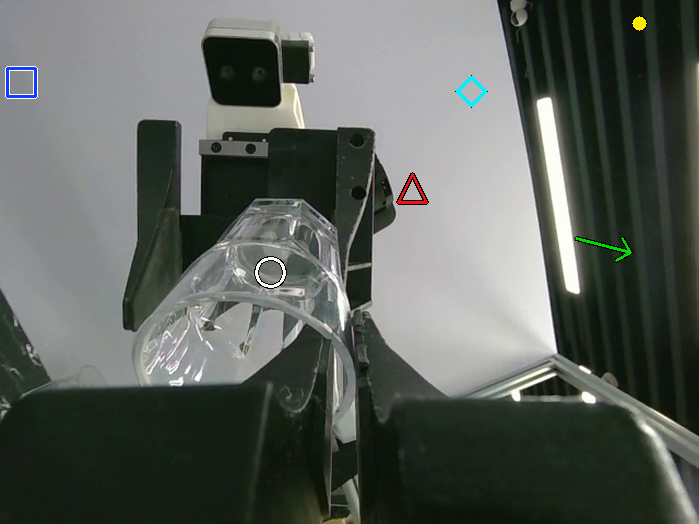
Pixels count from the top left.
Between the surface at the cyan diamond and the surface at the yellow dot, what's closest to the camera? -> surface at the cyan diamond
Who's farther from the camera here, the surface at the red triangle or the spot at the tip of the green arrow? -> spot at the tip of the green arrow
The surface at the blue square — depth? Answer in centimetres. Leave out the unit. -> 63.9
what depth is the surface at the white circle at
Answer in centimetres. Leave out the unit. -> 11.8
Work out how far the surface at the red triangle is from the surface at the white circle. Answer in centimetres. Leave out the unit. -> 71.2
